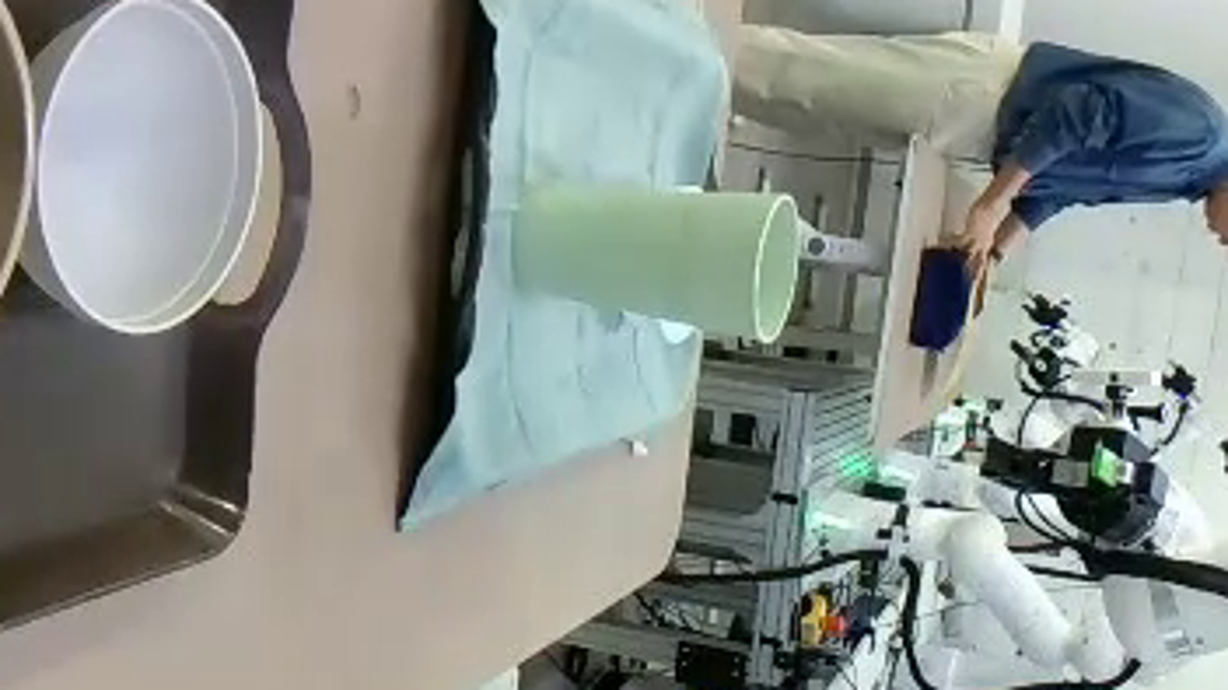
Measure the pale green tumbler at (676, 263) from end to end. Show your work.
Physical size ≈ 17.2 cm
Endpoints: (514, 256), (797, 269)
Size in the image = √((797 - 514)² + (269 - 256)²) = 283 px
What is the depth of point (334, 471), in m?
0.61
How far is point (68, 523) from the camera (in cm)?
42.9
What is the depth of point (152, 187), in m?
0.41
